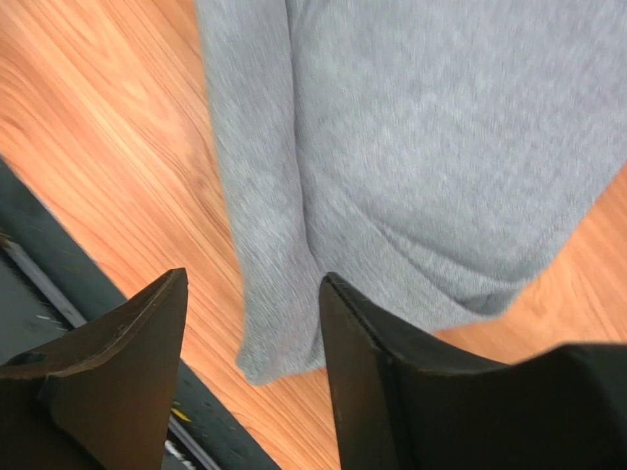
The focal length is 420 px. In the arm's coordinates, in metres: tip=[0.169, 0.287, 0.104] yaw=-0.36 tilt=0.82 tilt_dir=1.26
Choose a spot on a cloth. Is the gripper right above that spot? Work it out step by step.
Cloth: pixel (432, 123)
Where the gripper would land: (260, 256)
Offset right in the image ≈ 0.092 m
Offset up in the image ≈ 0.071 m
Image right, in the arm's axes = (cos(yaw), sin(yaw)) = (cos(-0.36), sin(-0.36)) = (0.936, -0.352)
Image up, in the arm's axes = (-sin(yaw), cos(yaw)) = (0.352, 0.936)
Move = offset right × image right + offset up × image up = 0.092 × (0.936, -0.352) + 0.071 × (0.352, 0.936) = (0.111, 0.034) m
New position = tip + move = (0.169, 0.287) + (0.111, 0.034) = (0.280, 0.321) m
Distance to move = √(0.111² + 0.034²) = 0.116 m
Lined up (within 0.02 m)? 0.116 ≥ 0.02, so no
